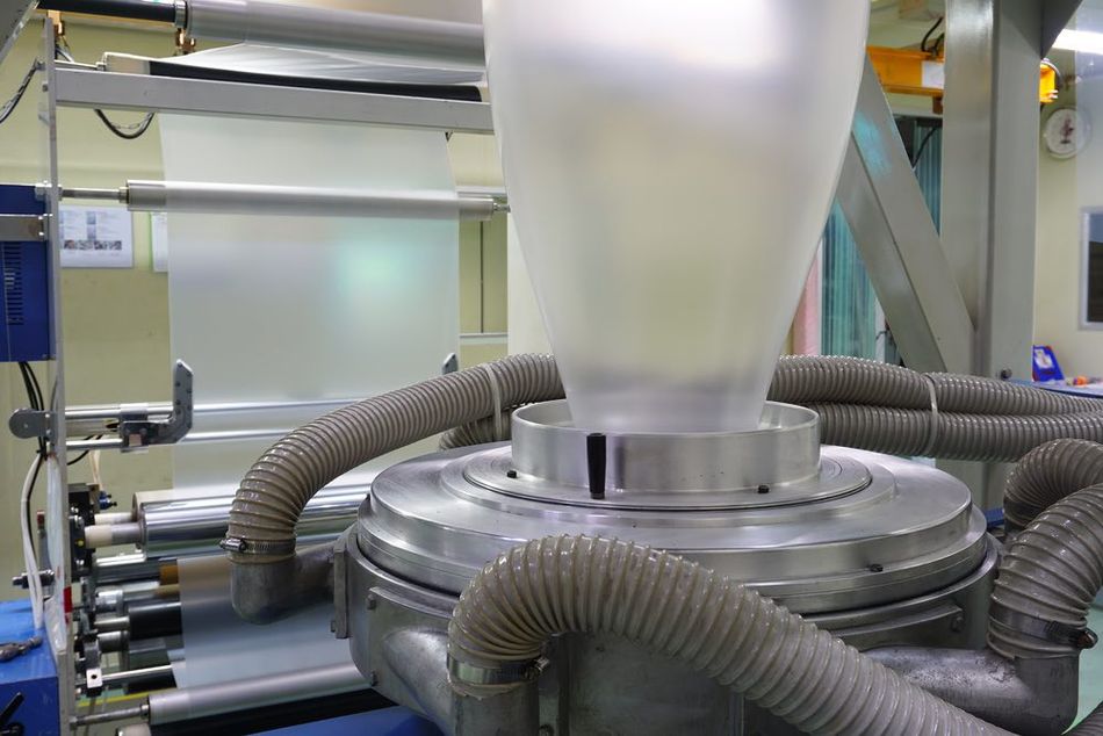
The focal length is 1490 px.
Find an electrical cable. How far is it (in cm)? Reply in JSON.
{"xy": [29, 543], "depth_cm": 253.1}
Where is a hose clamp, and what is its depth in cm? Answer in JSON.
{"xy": [496, 672], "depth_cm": 149.6}
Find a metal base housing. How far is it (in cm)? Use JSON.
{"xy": [676, 505], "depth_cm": 164.9}
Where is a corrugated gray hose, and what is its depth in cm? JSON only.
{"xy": [338, 455], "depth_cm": 192.8}
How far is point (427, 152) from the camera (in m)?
2.856
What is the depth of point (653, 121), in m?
1.653
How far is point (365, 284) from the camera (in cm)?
277.2
